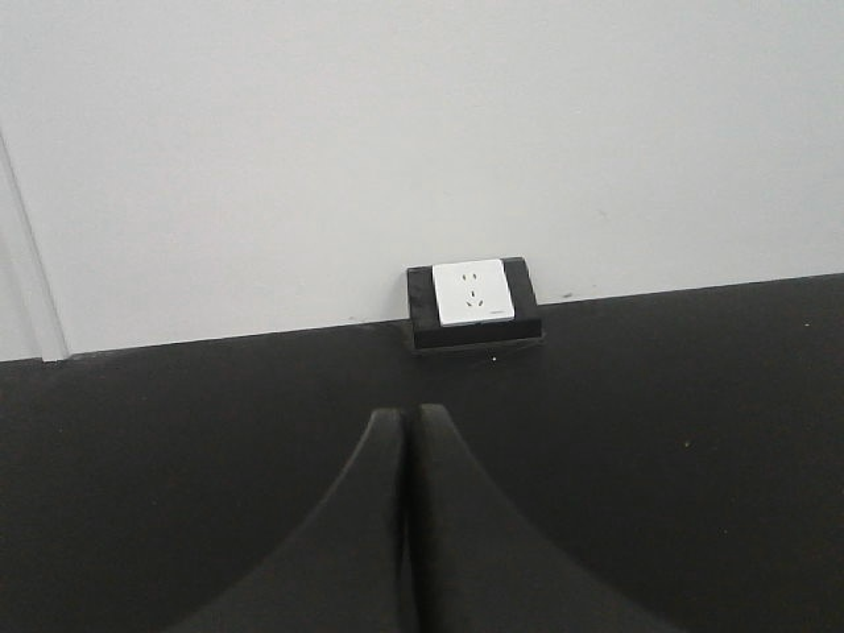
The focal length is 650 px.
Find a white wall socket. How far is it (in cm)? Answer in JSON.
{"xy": [472, 290], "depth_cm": 75.6}
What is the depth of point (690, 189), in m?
0.785
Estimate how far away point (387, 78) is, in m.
0.712
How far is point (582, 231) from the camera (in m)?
0.797
